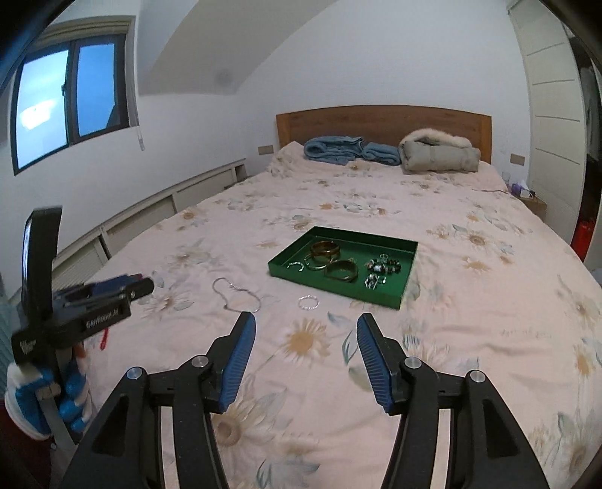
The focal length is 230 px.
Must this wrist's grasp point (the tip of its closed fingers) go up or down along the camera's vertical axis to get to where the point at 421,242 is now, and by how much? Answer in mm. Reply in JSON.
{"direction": "up", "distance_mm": 76}

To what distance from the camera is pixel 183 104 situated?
4.396 ft

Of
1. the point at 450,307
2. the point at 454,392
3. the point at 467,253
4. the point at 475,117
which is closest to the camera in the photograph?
the point at 454,392

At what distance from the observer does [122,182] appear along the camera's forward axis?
3.490ft

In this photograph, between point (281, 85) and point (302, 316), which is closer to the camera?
point (302, 316)

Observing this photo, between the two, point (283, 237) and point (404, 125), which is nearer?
point (283, 237)

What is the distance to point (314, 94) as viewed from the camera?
64.97 inches

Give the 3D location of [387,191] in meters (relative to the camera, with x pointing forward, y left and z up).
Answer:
(1.003, -0.376, 0.303)

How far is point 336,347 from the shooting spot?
342 mm

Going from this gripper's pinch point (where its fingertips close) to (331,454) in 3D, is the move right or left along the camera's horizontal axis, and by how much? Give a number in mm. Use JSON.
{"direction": "right", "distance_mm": 28}

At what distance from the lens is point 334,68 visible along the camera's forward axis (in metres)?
1.46

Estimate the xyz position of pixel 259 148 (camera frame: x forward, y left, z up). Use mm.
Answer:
(2108, 474, 1079)

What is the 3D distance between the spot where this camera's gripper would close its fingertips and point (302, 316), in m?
0.29

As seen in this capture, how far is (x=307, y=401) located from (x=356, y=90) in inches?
80.07

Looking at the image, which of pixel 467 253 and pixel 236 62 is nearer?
pixel 467 253

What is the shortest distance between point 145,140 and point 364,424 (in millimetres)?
1772

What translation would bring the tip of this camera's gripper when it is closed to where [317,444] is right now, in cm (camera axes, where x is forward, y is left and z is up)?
(8.1, -1.2, -18.9)

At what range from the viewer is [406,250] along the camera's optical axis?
0.55m

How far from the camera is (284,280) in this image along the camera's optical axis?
512mm

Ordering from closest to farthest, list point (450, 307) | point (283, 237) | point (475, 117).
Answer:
1. point (450, 307)
2. point (283, 237)
3. point (475, 117)

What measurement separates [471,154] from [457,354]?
138.6 cm

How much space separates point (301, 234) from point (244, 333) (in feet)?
1.99

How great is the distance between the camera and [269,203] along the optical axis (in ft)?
3.35

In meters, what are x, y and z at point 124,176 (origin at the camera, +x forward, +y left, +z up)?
(1.069, 1.151, 0.504)

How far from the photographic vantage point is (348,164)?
1478 mm

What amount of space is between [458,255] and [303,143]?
5.722 ft

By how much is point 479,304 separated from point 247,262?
1.809 feet
